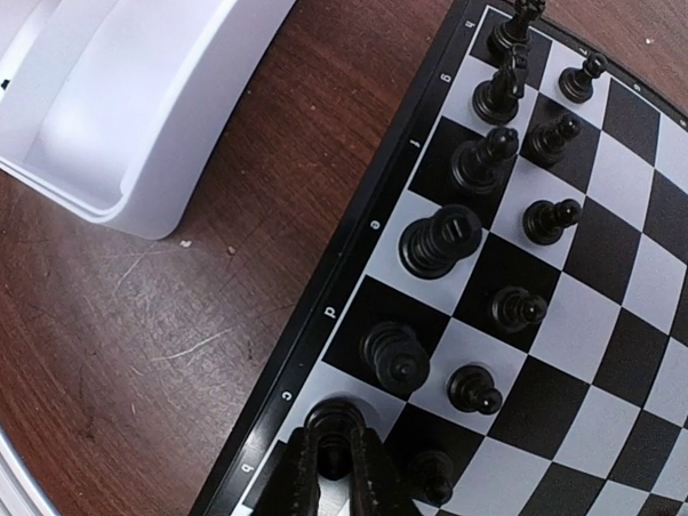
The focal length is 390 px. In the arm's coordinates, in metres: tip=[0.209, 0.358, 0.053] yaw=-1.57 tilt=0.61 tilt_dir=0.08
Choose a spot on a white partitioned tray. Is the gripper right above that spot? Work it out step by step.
White partitioned tray: pixel (102, 77)
Where the gripper would land: (334, 445)
Error right in the picture ≈ -0.113 m
Error up in the picture ≈ 0.147 m
Picture right, in the arm's axes = (cos(yaw), sin(yaw)) = (cos(-1.57), sin(-1.57)) = (0.001, -1.000)
Picture up, in the arm's axes = (-sin(yaw), cos(yaw)) = (1.000, 0.001)
Move = error right * picture right + error up * picture up = -0.113 * (0.001, -1.000) + 0.147 * (1.000, 0.001) = (0.147, 0.113) m
New position = tip + move = (0.209, 0.358) + (0.147, 0.113) = (0.356, 0.471) m
Length of the move = sqrt(0.147^2 + 0.113^2) = 0.185 m
Lined up (within 0.02 m)? 0.185 >= 0.02, so no
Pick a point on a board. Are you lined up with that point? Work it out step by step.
Board: pixel (588, 435)
Where the gripper would land: (334, 445)
Error right in the picture ≈ 0.094 m
Error up in the picture ≈ -0.017 m (measured parallel to the ground, though from here the point appears above the landing spot)
Picture right, in the arm's axes = (cos(yaw), sin(yaw)) = (cos(-1.57), sin(-1.57)) = (0.001, -1.000)
Picture up, in the arm's axes = (-sin(yaw), cos(yaw)) = (1.000, 0.001)
Move = error right * picture right + error up * picture up = 0.094 * (0.001, -1.000) + (-0.017) * (1.000, 0.001) = (-0.017, -0.094) m
New position = tip + move = (0.209, 0.358) + (-0.017, -0.094) = (0.192, 0.264) m
Length of the move = sqrt((-0.017)^2 + (-0.094)^2) = 0.096 m
Lined up (within 0.02 m)? 0.096 >= 0.02, so no
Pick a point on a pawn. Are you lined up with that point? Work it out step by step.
Pawn: pixel (546, 218)
Where the gripper would land: (334, 445)
Error right in the picture ≈ 0.070 m
Error up in the picture ≈ 0.063 m
Picture right, in the arm's axes = (cos(yaw), sin(yaw)) = (cos(-1.57), sin(-1.57)) = (0.001, -1.000)
Picture up, in the arm's axes = (-sin(yaw), cos(yaw)) = (1.000, 0.001)
Move = error right * picture right + error up * picture up = 0.070 * (0.001, -1.000) + 0.063 * (1.000, 0.001) = (0.063, -0.070) m
New position = tip + move = (0.209, 0.358) + (0.063, -0.070) = (0.272, 0.288) m
Length of the move = sqrt(0.063^2 + (-0.070)^2) = 0.094 m
Lined up (within 0.02 m)? 0.094 >= 0.02, so no
